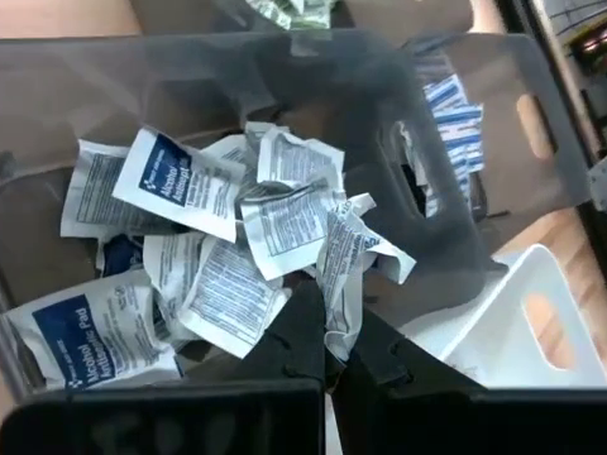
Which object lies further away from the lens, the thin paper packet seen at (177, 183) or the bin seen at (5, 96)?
the thin paper packet

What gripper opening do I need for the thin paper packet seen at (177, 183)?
Looks like 0.045 meters.

